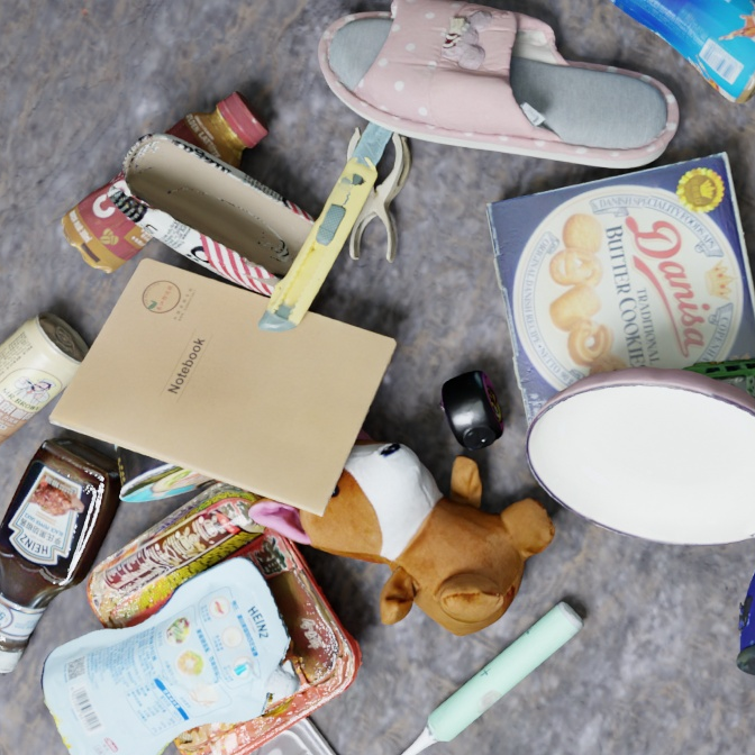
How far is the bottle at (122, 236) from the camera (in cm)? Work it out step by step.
Endpoints: (78, 252), (249, 109)
True span ~ 17.6 cm
Span in pixels = sqrt((249 - 78)**2 + (252 - 109)**2) = 223 px
Focal length ~ 1030 px
Depth = focal length * true span / span in pixels = 1030 * 17.6 / 223 = 81.3 cm
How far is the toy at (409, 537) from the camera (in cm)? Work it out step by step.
Endpoints: (259, 500), (471, 633)
True span ~ 18.4 cm
Span in pixels = sqrt((471 - 259)**2 + (633 - 500)**2) = 250 px
Depth = focal length * true span / span in pixels = 1030 * 18.4 / 250 = 75.8 cm
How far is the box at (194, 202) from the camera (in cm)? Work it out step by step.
Endpoints: (124, 158), (294, 259)
True span ~ 14.9 cm
Span in pixels = sqrt((294 - 124)**2 + (259 - 158)**2) = 198 px
Depth = focal length * true span / span in pixels = 1030 * 14.9 / 198 = 77.5 cm
